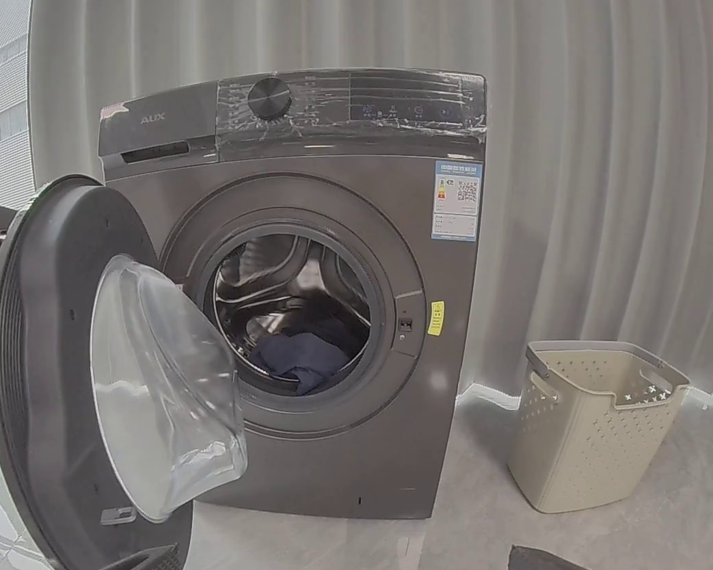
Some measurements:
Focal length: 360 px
What's the camera depth reading for the spot at pixel (x=519, y=495)? No need to be exact.

about 0.73 m

What's the camera depth reading for the spot at pixel (x=217, y=160)? No need to be exact.

about 0.49 m

What's the camera depth reading for the spot at pixel (x=454, y=566)? No need to be exact.

about 0.54 m

What's the camera depth reading for the spot at pixel (x=496, y=277)? No need to be exact.

about 1.14 m

What's the camera depth reading for the spot at pixel (x=491, y=251)? No need to be exact.

about 1.11 m

What's the camera depth reading for the spot at pixel (x=368, y=499)? No need to be exact.

about 0.64 m

